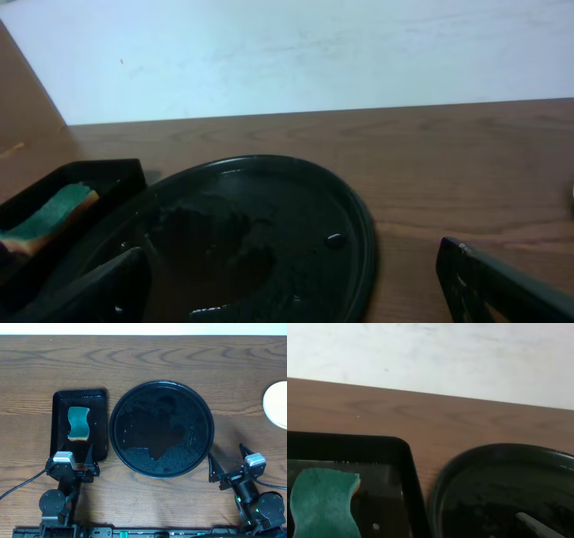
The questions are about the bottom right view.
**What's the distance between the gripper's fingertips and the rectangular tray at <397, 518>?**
217mm away.

